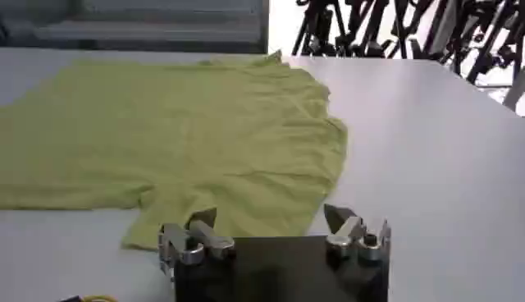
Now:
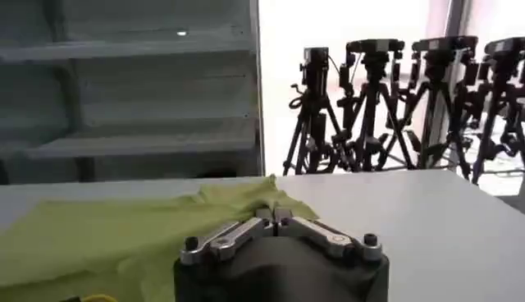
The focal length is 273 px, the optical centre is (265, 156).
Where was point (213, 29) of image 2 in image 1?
out of view
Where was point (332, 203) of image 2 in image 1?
[328, 75]
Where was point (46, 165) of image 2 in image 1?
[54, 48]
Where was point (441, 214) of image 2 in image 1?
[416, 87]
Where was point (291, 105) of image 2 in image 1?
[299, 2]
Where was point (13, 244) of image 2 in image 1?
[70, 85]
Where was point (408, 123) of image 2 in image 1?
[414, 31]
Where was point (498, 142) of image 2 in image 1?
[495, 54]
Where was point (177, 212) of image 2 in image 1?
[198, 73]
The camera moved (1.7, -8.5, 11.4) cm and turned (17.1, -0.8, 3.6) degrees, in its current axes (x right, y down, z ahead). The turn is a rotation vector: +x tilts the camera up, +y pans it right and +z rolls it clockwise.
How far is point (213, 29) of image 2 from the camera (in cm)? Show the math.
Same point in image 1: out of view, so can't triangulate
Estimated depth ≈ 131.0 cm
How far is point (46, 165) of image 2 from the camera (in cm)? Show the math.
Same point in image 1: (54, 48)
Lens distortion: small
With the camera's turn undone = (54, 48) rotated by (-17.1, 0.8, -3.6) degrees = (69, 147)
Disparity in x = 69 − 46 = 23 px
Pixels from centre = 69 − 265 = -196 px
Depth = (focal length × move right − pixels from centre × move ahead) ÷ disparity = (273 × 1.7 − (-196) × 11.4) ÷ 23 = (464.1 − (-2234.4)) ÷ 23 = 2698.5 ÷ 23 = 117.3 cm
